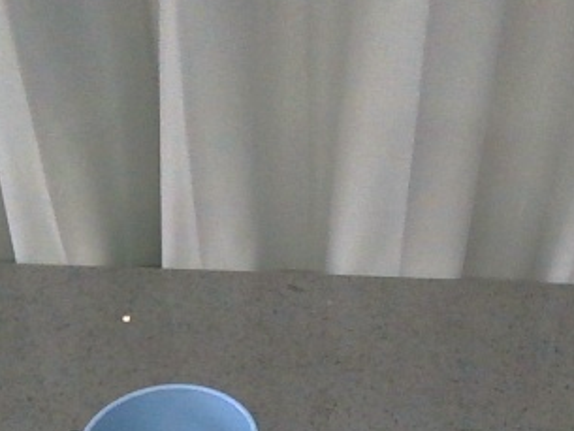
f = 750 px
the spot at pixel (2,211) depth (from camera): 28.1 in
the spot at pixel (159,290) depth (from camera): 26.3 in
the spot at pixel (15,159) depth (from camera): 25.4 in
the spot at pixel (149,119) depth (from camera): 26.2 in
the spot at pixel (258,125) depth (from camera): 25.1 in
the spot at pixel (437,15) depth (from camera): 22.4 in
